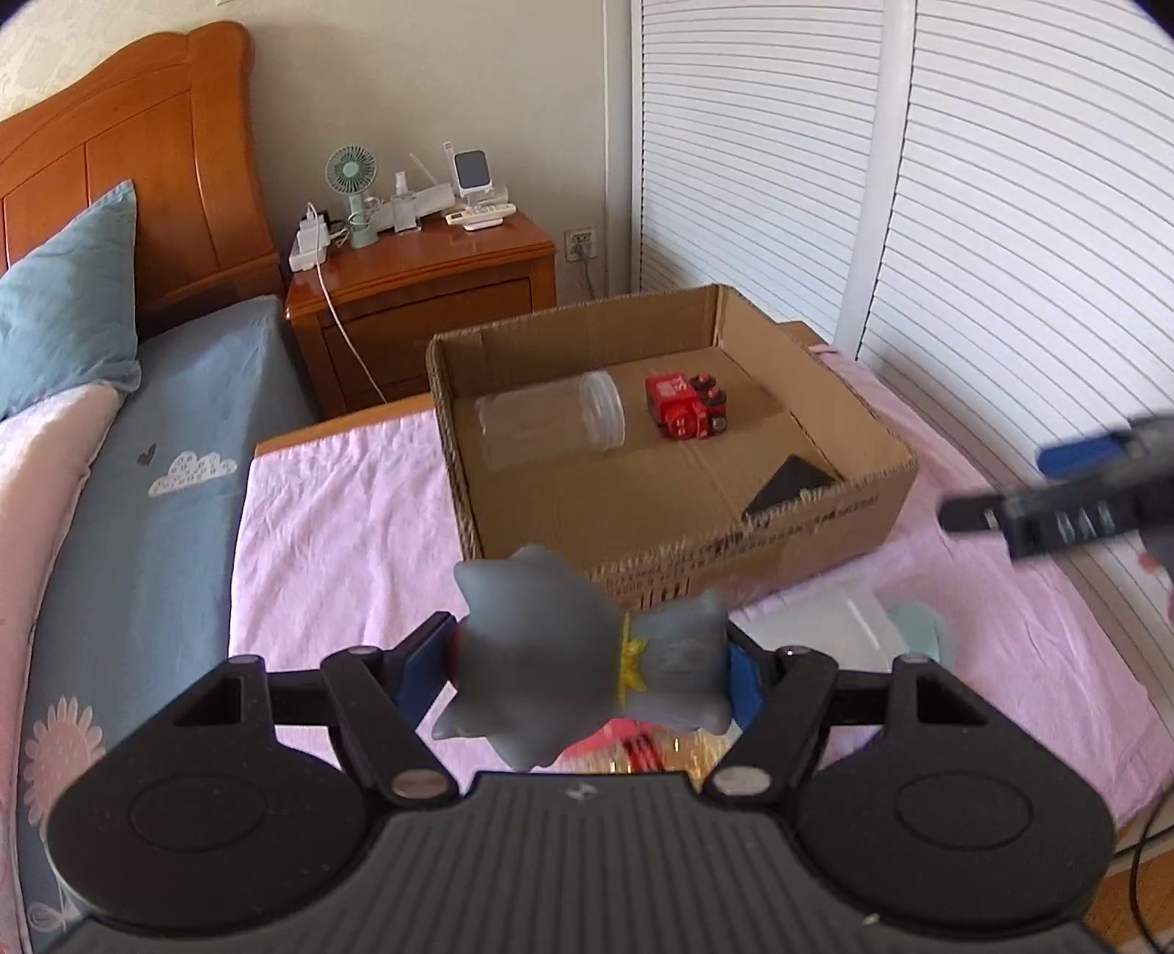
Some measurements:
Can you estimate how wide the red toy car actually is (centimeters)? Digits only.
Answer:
5.3
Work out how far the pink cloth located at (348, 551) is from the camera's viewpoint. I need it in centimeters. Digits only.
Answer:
33.6
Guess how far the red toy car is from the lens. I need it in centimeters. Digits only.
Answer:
36.1
